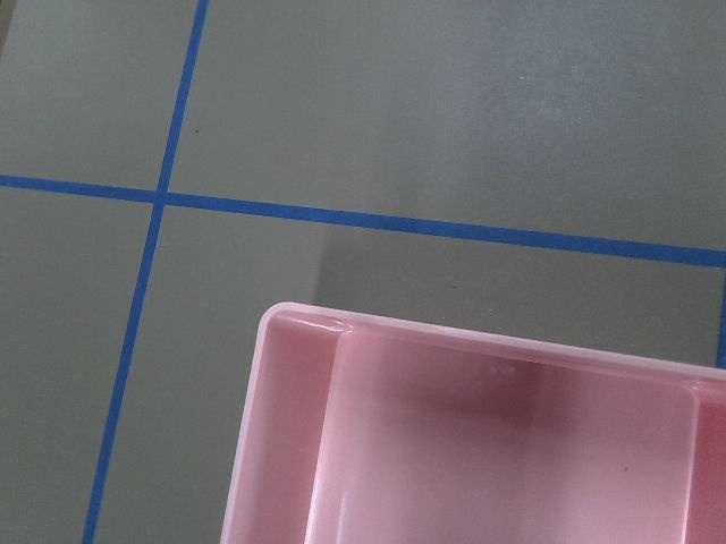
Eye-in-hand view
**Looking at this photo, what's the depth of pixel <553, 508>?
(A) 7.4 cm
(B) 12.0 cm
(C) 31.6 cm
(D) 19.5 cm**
(C) 31.6 cm

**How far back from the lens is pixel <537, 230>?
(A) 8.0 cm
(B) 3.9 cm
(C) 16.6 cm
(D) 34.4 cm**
(D) 34.4 cm

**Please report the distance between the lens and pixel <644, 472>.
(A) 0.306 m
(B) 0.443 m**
(A) 0.306 m

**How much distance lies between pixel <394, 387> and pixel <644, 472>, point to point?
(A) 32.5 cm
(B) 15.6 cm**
(B) 15.6 cm

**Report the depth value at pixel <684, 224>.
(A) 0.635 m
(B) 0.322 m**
(B) 0.322 m

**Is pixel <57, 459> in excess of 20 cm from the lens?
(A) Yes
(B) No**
(A) Yes

